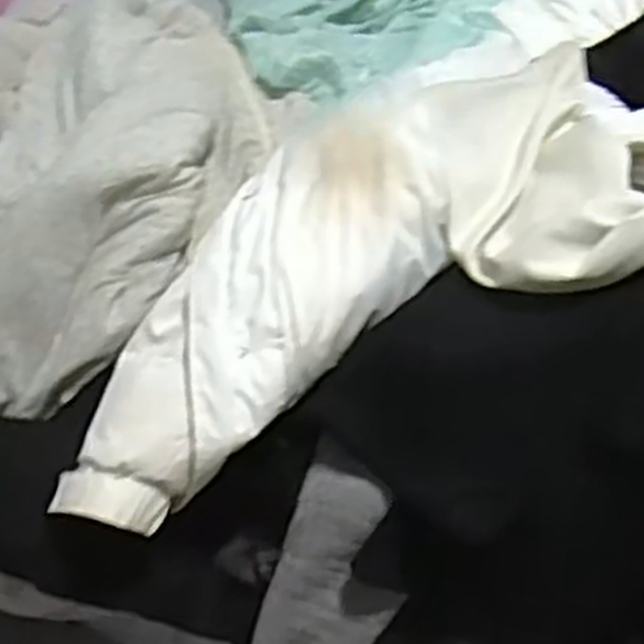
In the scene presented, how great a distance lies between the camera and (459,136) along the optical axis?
99.2cm

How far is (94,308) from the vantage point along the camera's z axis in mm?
1106

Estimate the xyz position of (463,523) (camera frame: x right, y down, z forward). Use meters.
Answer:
(0.144, 0.205, 0.977)

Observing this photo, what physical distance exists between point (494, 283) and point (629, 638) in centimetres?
35.4

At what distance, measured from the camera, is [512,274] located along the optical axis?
883 millimetres

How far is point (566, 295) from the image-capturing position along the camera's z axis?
0.87m

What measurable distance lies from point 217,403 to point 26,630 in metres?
0.84

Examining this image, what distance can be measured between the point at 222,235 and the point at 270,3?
0.75 m

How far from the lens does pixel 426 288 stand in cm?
95.9

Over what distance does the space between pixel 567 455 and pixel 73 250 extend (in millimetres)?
608

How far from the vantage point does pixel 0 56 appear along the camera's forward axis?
4.107 ft

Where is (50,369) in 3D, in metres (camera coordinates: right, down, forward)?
(-0.313, 0.055, 1.157)

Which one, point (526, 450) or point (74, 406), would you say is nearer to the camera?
point (526, 450)

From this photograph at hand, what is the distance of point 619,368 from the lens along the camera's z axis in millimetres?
886

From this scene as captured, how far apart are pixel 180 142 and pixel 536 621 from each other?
661 mm

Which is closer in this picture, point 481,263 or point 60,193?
point 481,263

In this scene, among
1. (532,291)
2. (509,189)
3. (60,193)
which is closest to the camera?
(532,291)

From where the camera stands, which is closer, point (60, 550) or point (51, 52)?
point (60, 550)

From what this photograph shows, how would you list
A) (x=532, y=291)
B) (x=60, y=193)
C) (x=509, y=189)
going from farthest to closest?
(x=60, y=193), (x=509, y=189), (x=532, y=291)

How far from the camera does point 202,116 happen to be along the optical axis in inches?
46.53

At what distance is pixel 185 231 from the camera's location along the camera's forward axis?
3.847 ft

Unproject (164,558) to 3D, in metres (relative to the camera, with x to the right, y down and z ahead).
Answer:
(-0.169, 0.257, 1.077)

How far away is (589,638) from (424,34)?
36.33 inches
